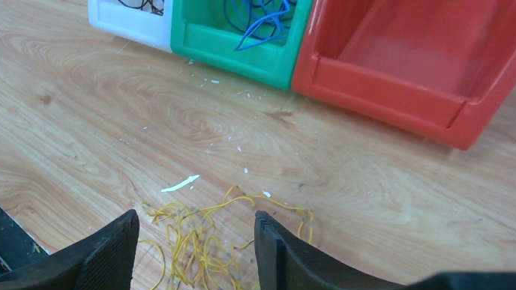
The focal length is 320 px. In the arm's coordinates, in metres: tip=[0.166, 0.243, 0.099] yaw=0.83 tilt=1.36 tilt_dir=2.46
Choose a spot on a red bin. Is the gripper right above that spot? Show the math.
Red bin: at (419, 63)
Where the gripper would land: (237, 263)
Offset right in the image ≈ 0.153 m
Offset up in the image ≈ 0.147 m
Image right, in the arm's axes = (cos(yaw), sin(yaw)) = (cos(0.83), sin(0.83)) = (0.675, 0.738)
Image up, in the arm's axes = (-sin(yaw), cos(yaw)) = (-0.738, 0.675)
Move = offset right · image right + offset up · image up = 0.153 · (0.675, 0.738) + 0.147 · (-0.738, 0.675) = (-0.005, 0.212) m
New position = tip + move = (0.166, 0.243) + (-0.005, 0.212) = (0.161, 0.455) m
Length of the move = √((-0.005)² + 0.212²) = 0.212 m
Lined up (within 0.02 m)? 0.212 ≥ 0.02, so no
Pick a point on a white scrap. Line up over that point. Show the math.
White scrap: at (192, 179)
Where the gripper would land: (237, 263)
Offset right in the image ≈ -0.034 m
Offset up in the image ≈ 0.070 m
Image right, in the arm's axes = (cos(yaw), sin(yaw)) = (cos(0.83), sin(0.83)) = (0.675, 0.738)
Image up, in the arm's axes = (-sin(yaw), cos(yaw)) = (-0.738, 0.675)
Move = offset right · image right + offset up · image up = -0.034 · (0.675, 0.738) + 0.070 · (-0.738, 0.675) = (-0.075, 0.022) m
New position = tip + move = (0.166, 0.243) + (-0.075, 0.022) = (0.091, 0.265) m
Length of the move = √((-0.075)² + 0.022²) = 0.078 m
Lined up before moving (within 0.02 m)? 0.078 ≥ 0.02, so no
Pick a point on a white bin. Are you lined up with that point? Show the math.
White bin: at (134, 24)
Where the gripper would land: (237, 263)
Offset right in the image ≈ -0.085 m
Offset up in the image ≈ 0.227 m
Image right, in the arm's axes = (cos(yaw), sin(yaw)) = (cos(0.83), sin(0.83)) = (0.675, 0.738)
Image up, in the arm's axes = (-sin(yaw), cos(yaw)) = (-0.738, 0.675)
Move = offset right · image right + offset up · image up = -0.085 · (0.675, 0.738) + 0.227 · (-0.738, 0.675) = (-0.225, 0.090) m
New position = tip + move = (0.166, 0.243) + (-0.225, 0.090) = (-0.059, 0.333) m
Length of the move = √((-0.225)² + 0.090²) = 0.242 m
Lined up (within 0.02 m)? 0.242 ≥ 0.02, so no
